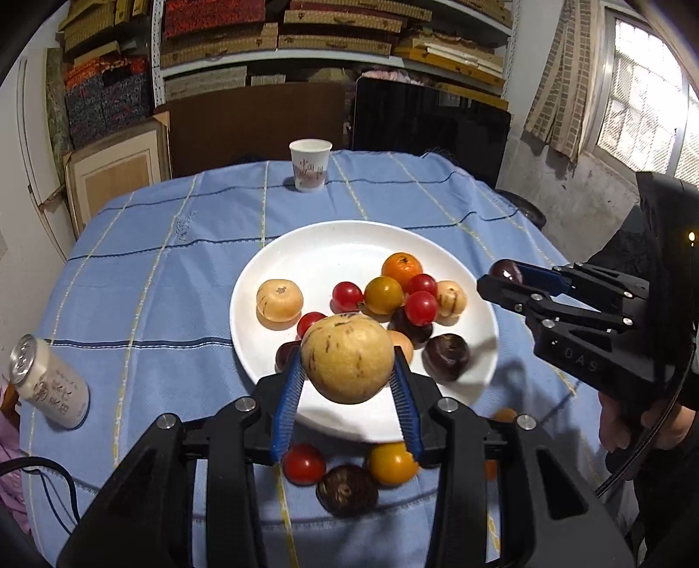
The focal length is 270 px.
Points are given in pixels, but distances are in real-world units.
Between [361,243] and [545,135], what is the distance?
1.473m

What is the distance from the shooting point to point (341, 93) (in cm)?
101.6

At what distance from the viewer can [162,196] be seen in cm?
43.1

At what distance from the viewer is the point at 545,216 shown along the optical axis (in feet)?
4.031

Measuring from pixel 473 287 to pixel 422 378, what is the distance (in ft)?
0.719

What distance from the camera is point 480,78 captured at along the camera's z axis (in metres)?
1.016

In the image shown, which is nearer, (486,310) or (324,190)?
(486,310)

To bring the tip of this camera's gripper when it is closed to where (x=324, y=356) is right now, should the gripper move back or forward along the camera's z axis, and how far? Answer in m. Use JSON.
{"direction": "back", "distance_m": 0.036}

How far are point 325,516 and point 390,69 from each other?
156.0 cm

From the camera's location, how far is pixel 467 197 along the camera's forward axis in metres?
0.470

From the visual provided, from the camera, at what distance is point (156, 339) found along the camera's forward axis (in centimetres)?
22.6

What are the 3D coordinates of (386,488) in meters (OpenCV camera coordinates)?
(0.032, 0.153, 0.162)

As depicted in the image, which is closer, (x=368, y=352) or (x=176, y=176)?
(x=368, y=352)

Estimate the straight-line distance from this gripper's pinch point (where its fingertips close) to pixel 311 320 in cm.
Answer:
9.5

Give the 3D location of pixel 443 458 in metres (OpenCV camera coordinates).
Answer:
(0.028, 0.049, 0.063)

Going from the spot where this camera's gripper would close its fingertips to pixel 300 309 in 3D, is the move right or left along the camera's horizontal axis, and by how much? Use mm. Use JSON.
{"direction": "left", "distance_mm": 40}

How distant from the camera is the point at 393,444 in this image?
161 mm

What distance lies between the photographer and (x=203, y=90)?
0.846 m

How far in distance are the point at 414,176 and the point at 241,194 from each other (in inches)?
14.53

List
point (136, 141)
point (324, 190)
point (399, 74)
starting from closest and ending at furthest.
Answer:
1. point (324, 190)
2. point (136, 141)
3. point (399, 74)

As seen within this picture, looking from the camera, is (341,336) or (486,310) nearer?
(341,336)

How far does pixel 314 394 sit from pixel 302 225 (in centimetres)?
25.8

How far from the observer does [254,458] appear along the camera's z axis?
0.209 feet

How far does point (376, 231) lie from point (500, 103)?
61.78 inches

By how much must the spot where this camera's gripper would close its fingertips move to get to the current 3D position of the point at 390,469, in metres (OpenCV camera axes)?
(0.031, 0.087, 0.018)

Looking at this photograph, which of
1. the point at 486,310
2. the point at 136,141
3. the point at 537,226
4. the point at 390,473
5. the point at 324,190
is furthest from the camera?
the point at 537,226

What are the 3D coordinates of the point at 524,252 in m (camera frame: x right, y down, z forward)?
(0.307, -0.061, 0.383)
